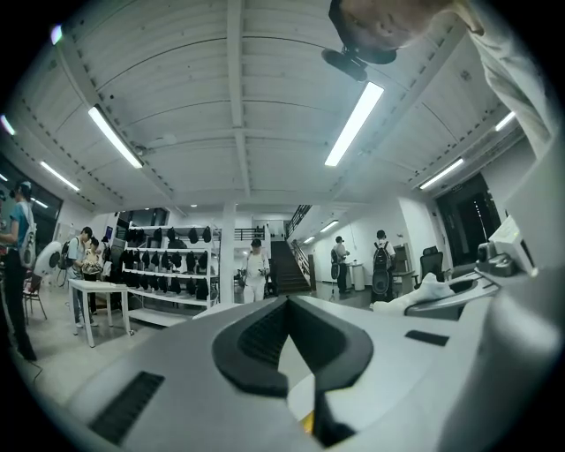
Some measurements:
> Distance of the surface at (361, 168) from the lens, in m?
2.030 metres
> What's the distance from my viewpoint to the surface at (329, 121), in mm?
1448 millimetres
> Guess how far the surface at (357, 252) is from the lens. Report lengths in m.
3.748 metres
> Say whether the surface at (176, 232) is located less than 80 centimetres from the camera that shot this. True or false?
false
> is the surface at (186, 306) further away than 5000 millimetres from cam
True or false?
false
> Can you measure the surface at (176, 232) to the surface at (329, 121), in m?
3.060 metres
